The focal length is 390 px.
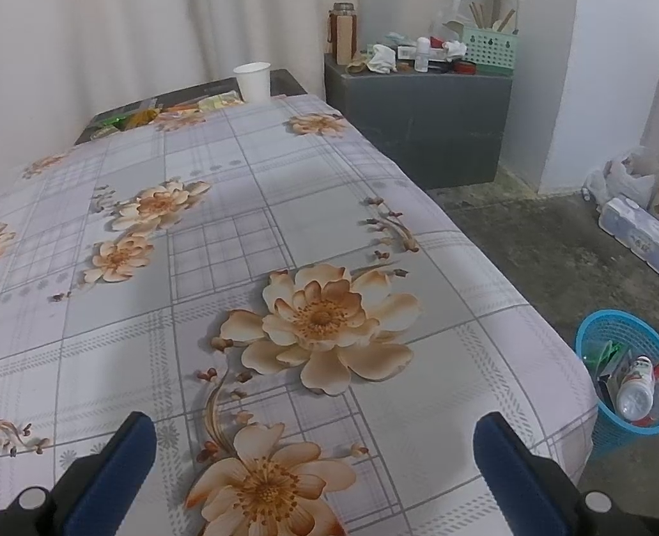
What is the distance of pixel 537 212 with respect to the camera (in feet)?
3.833

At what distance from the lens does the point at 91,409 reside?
210 mm

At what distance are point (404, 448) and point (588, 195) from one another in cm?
148.5

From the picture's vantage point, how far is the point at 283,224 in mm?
342

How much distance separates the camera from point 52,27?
673 millimetres

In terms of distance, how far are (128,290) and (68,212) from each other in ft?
0.681

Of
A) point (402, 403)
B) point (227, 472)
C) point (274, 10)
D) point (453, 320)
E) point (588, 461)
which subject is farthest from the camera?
point (274, 10)

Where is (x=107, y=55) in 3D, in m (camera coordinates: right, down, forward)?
(-0.577, -0.586, 0.815)

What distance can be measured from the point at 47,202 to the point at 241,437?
447mm

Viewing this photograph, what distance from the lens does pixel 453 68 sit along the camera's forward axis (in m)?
1.013

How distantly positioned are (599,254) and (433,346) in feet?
3.657

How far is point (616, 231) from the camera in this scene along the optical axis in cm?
106.8

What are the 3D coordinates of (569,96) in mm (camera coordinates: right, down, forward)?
(764, -565, 995)

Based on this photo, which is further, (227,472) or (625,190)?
(625,190)

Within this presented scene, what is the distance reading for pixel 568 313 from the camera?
854 millimetres

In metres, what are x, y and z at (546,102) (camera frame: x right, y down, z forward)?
(0.707, -0.554, 1.060)

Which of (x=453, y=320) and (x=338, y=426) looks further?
(x=453, y=320)

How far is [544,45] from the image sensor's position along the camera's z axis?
0.970m

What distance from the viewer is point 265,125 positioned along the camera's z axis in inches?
20.56

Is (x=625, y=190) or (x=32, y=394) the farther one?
(x=625, y=190)

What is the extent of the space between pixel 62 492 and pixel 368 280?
24.3 cm

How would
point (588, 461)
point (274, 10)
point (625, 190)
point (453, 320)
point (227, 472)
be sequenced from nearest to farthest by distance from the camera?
1. point (227, 472)
2. point (453, 320)
3. point (588, 461)
4. point (274, 10)
5. point (625, 190)

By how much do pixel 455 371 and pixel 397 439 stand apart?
5.7 centimetres
